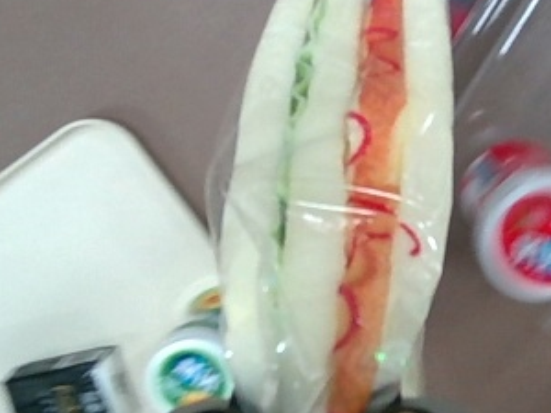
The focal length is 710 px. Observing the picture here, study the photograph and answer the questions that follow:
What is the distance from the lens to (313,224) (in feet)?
0.477

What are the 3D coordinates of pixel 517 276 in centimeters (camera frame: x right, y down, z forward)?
(10.5, 3.0, 30.1)

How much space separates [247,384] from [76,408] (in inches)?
16.60

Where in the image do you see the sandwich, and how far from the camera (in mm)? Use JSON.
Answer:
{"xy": [340, 191], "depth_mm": 149}

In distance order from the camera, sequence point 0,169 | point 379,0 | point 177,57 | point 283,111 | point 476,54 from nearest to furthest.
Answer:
point 283,111 < point 379,0 < point 476,54 < point 177,57 < point 0,169

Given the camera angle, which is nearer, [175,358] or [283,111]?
[283,111]

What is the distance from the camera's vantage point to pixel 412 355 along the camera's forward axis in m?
0.141

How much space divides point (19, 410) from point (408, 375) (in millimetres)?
451

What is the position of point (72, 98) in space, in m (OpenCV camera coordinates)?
(-0.134, -0.073, 0.488)

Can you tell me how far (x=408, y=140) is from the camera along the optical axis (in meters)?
0.158

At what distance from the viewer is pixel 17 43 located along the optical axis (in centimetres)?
48.3

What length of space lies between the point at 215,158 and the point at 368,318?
35.9 centimetres

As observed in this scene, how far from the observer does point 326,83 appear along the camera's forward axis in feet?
0.558

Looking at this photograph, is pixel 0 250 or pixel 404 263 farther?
pixel 0 250

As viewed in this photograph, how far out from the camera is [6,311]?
53.9 cm

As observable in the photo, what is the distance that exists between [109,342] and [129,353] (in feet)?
0.053

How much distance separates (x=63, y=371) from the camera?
515mm

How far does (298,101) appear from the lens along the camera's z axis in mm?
168
